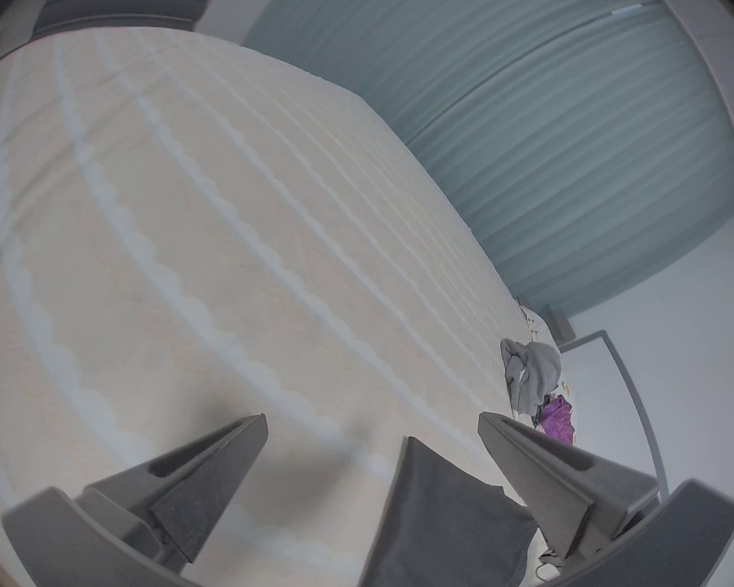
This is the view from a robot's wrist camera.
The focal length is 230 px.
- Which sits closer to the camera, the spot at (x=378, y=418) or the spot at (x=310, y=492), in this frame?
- the spot at (x=310, y=492)
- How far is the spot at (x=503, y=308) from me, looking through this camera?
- about 790 millimetres
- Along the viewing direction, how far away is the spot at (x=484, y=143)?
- about 1120 millimetres
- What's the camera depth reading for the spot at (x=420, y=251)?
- about 416 millimetres
